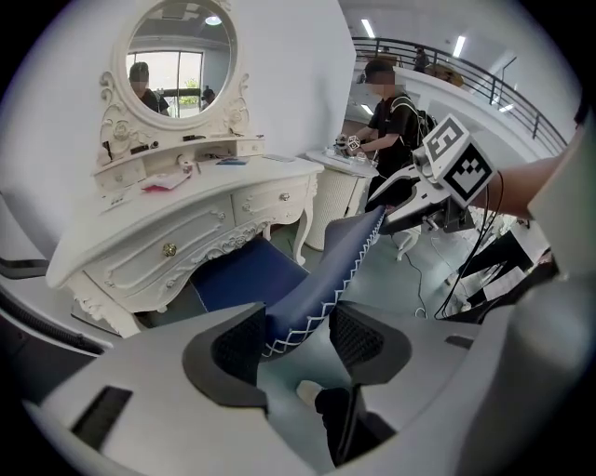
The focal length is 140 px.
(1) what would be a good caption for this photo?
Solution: Grippers reaching for blue padded furniture beside an ornate white vanity.
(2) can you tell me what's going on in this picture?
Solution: it's a fisheye view from a gripper near a blue padded piece with white stitching, with a carved white dressing table to the left and a person standing at another piece of white furniture in the background.
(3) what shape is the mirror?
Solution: it's round, more or less an oval.
(4) The spot at x=213, y=293 — depth? A rough figure will do.
Solution: I'd say 454mm.
